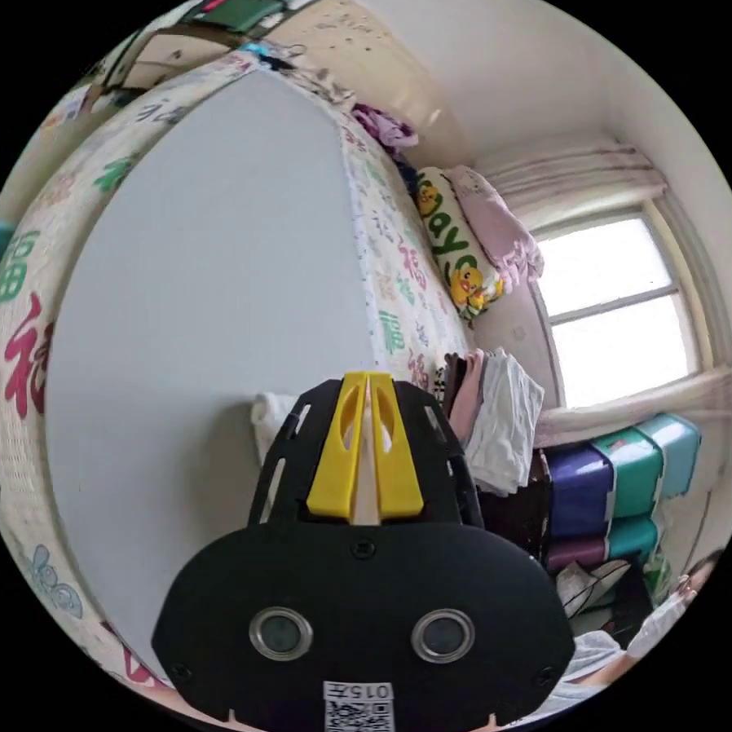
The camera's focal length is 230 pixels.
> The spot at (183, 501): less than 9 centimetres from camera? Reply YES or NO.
NO.
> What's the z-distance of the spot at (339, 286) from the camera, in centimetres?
Maybe 41 centimetres.
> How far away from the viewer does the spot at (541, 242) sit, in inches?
Close to 60 inches.
